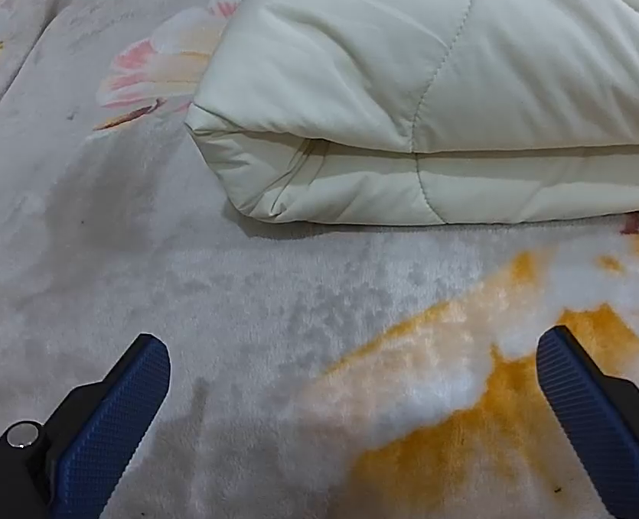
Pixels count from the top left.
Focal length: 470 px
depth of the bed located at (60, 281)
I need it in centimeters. Around 20.3 cm.
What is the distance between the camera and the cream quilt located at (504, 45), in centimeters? Around 13.0 cm.
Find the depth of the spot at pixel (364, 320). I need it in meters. Around 0.164 m.
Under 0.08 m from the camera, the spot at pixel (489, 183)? No.
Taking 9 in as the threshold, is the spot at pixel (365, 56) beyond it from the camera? No.
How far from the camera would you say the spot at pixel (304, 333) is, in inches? Around 6.4 in.
